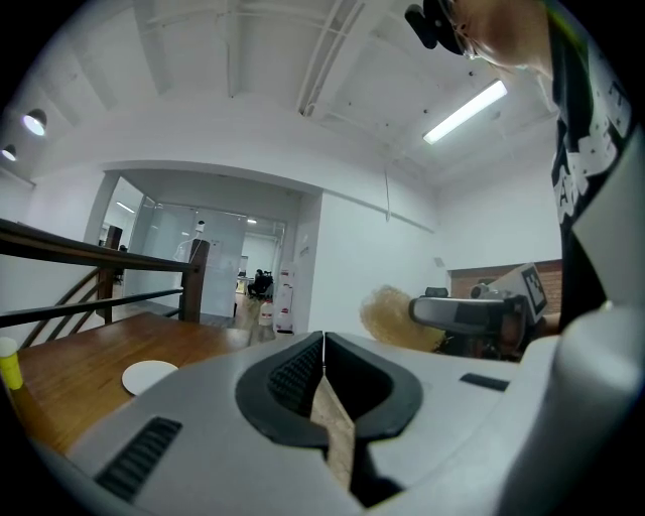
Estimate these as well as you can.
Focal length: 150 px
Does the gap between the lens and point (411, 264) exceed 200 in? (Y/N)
N
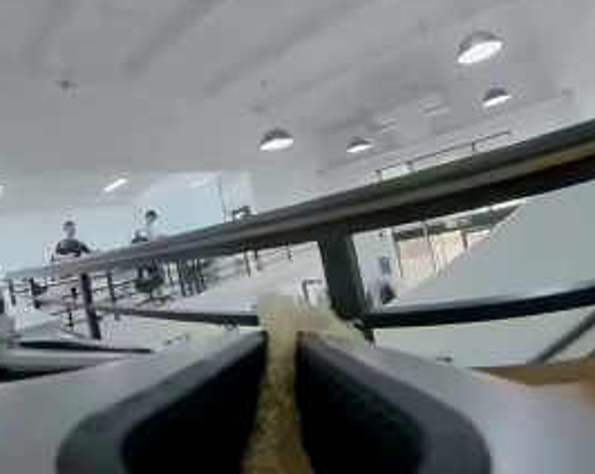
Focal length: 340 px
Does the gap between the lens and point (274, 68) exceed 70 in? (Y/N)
Y
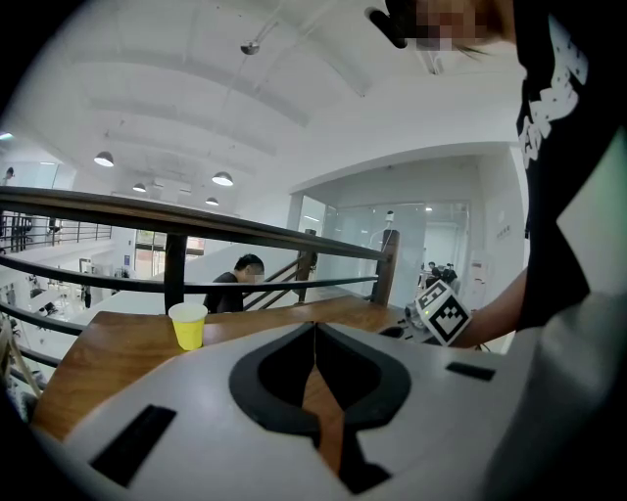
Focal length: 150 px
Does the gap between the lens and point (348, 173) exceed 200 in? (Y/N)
N
